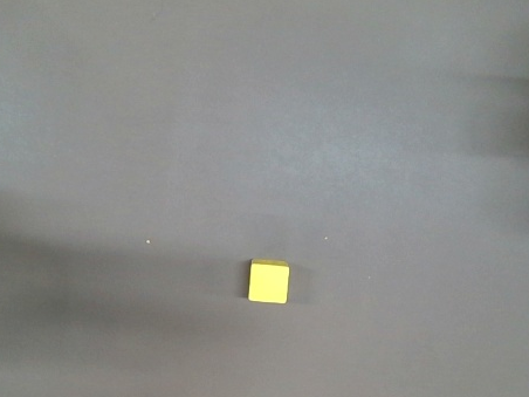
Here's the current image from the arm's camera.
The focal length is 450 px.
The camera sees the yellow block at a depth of 0.59 m.
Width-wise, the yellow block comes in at 0.05 m.
